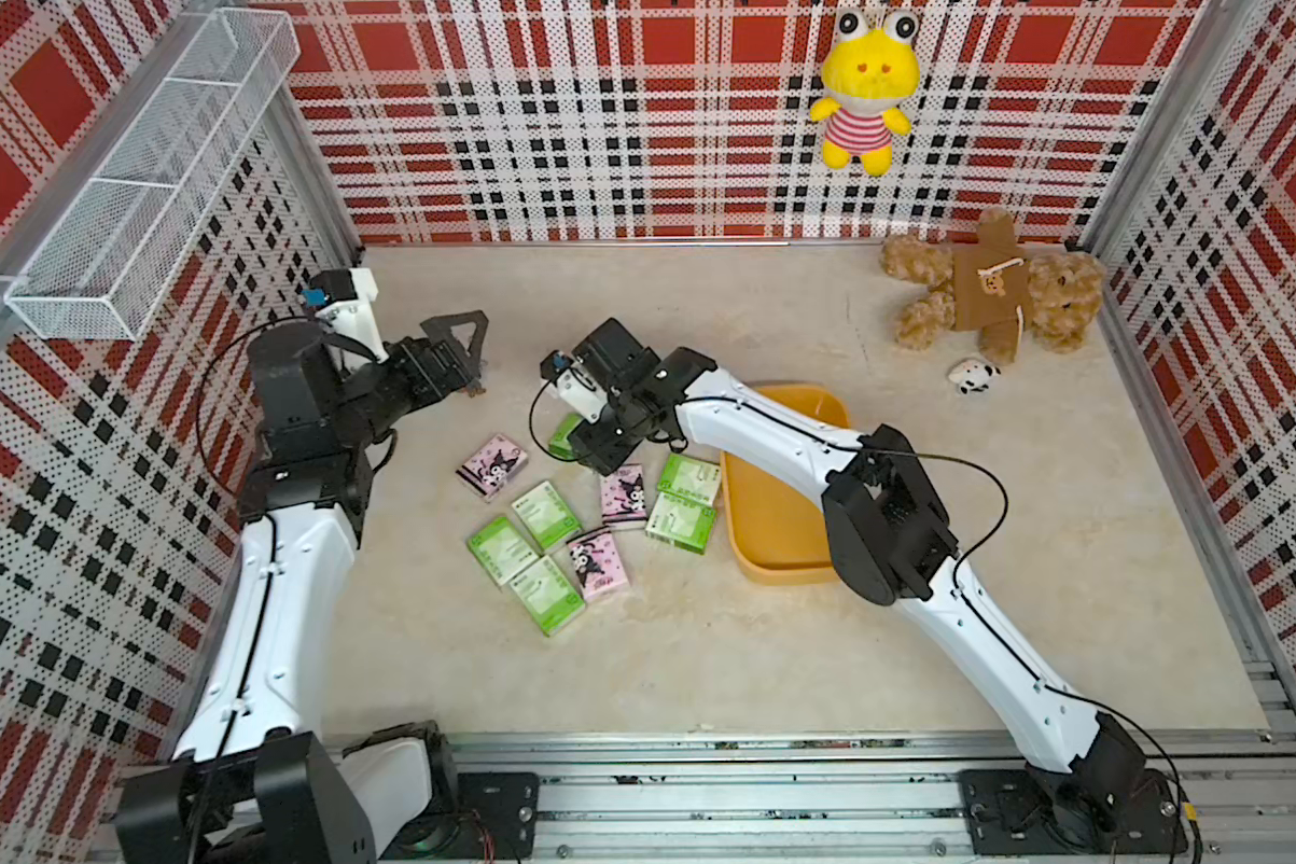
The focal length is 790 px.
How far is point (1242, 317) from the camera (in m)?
0.961
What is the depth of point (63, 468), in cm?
71.3
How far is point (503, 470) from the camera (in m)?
0.968
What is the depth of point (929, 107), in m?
1.106
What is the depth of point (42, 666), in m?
0.684
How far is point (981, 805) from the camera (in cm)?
75.0
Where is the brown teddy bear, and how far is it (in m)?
(990, 286), 1.087 m
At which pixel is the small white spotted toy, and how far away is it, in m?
(969, 376), 1.061 m
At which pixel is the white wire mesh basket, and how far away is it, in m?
(102, 274), 0.696 m
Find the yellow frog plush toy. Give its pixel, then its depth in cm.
(869, 72), 93.6 cm
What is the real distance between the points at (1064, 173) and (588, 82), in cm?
71.6
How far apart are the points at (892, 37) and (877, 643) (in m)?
0.687
